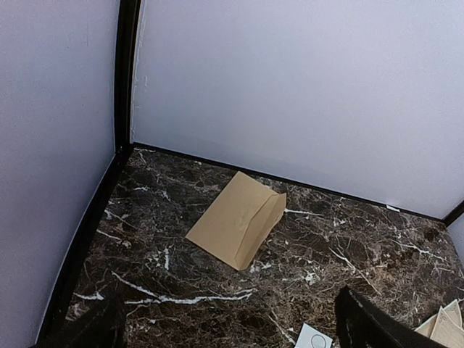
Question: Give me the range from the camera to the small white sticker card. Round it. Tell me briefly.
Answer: Close to 13in.

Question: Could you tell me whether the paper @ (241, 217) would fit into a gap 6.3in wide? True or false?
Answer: True.

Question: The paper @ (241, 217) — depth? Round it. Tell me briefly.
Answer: It's roughly 19in from the lens.

